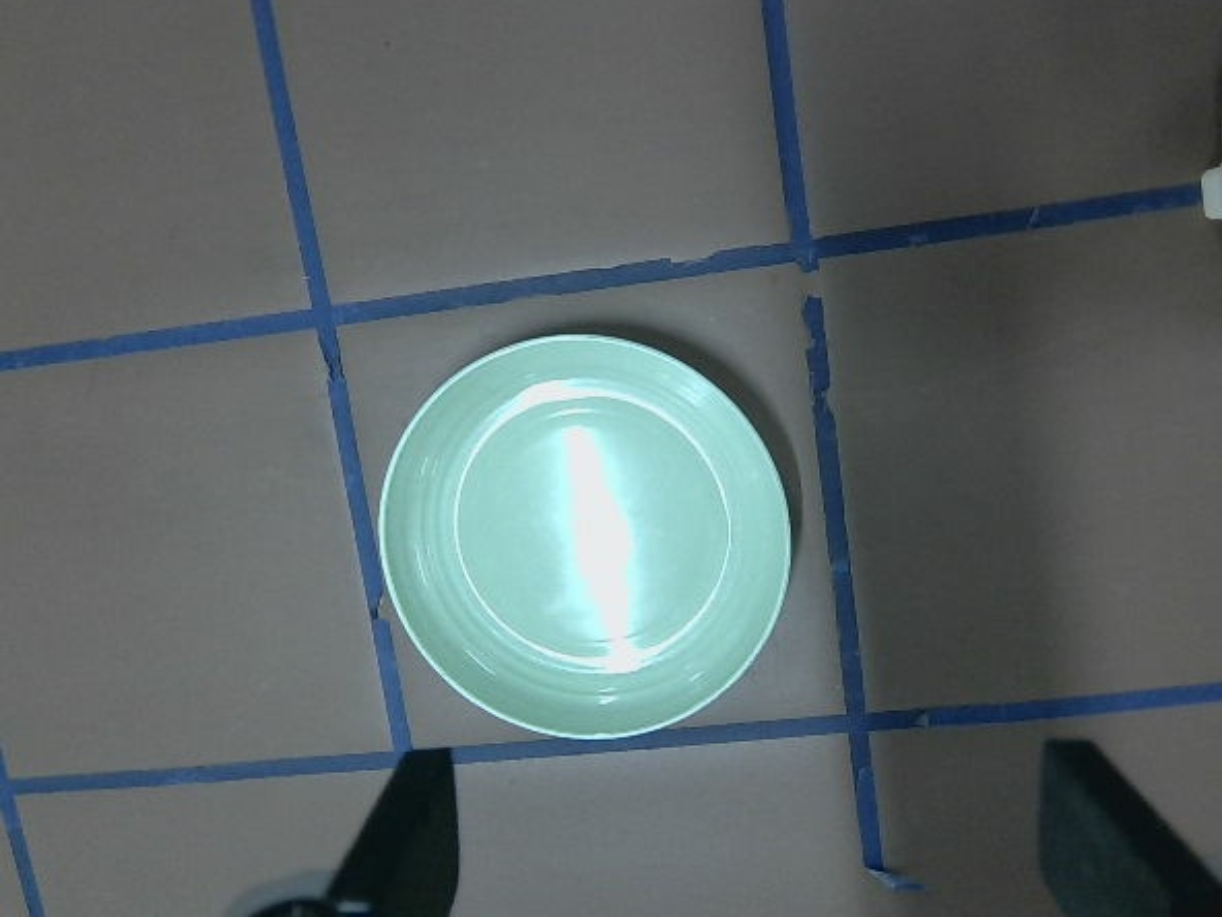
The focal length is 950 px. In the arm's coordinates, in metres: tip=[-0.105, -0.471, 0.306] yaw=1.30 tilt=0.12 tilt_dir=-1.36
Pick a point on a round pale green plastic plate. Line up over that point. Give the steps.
Round pale green plastic plate: at (585, 515)
Where the gripper would land: (756, 444)
Error right in the picture ≈ -0.086 m
Error up in the picture ≈ -0.038 m
Picture right, in the arm's axes = (cos(yaw), sin(yaw)) = (cos(1.30), sin(1.30)) = (0.267, 0.964)
Picture up, in the arm's axes = (-sin(yaw), cos(yaw)) = (-0.964, 0.267)
Move = error right · picture right + error up · picture up = -0.086 · (0.267, 0.964) + (-0.038) · (-0.964, 0.267) = (0.014, -0.093) m
Goal = tip + move = (-0.105, -0.471) + (0.014, -0.093) = (-0.091, -0.564) m
Length of the move = √(0.014² + (-0.093)²) = 0.094 m
Lined up before moving (within 0.02 m)? 0.094 ≥ 0.02, so no
